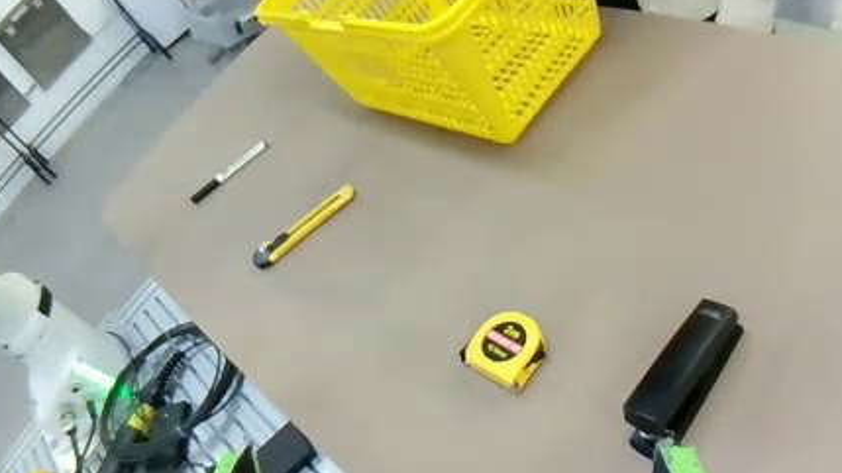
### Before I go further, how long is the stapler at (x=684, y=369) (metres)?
I'd guess 0.120 metres.

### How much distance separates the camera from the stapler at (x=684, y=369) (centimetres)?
Approximately 46.2 centimetres.

